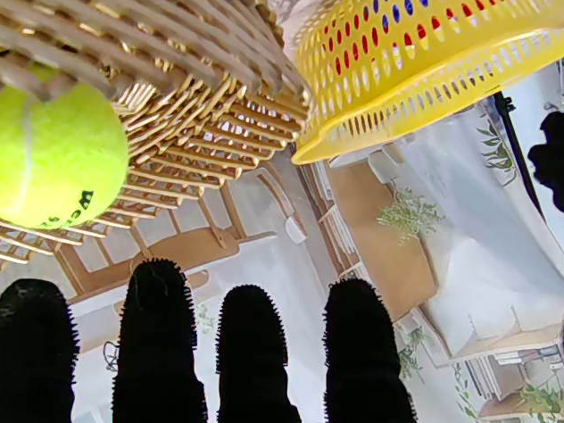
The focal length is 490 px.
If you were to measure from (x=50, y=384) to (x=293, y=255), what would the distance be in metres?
0.757

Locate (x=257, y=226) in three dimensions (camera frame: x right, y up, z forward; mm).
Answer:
(-42, -27, 821)

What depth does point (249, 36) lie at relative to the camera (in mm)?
159

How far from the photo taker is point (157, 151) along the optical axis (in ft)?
0.947

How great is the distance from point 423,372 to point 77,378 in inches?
26.67

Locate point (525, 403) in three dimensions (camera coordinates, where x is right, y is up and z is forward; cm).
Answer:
(55.6, -44.0, 108.6)

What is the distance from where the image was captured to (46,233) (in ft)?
0.928

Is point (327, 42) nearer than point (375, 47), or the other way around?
point (375, 47)

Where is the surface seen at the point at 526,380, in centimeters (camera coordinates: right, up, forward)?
(57.5, -39.8, 112.2)

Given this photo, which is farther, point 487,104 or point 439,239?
point 487,104

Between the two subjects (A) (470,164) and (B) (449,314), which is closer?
(B) (449,314)

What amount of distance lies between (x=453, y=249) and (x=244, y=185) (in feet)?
1.792

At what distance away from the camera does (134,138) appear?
0.924 feet

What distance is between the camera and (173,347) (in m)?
0.101

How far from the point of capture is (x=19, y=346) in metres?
0.095

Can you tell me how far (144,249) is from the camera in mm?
689

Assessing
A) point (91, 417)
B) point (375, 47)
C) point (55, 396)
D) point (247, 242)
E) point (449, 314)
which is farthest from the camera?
point (449, 314)

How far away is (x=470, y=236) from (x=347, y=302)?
1.105 meters

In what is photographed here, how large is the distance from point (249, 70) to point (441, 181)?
3.686 ft

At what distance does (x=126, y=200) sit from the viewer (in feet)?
0.985

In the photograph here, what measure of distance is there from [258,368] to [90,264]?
0.583 m

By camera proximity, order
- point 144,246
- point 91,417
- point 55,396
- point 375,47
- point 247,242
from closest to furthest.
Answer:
1. point 55,396
2. point 375,47
3. point 91,417
4. point 144,246
5. point 247,242

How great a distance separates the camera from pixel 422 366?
97.6 centimetres
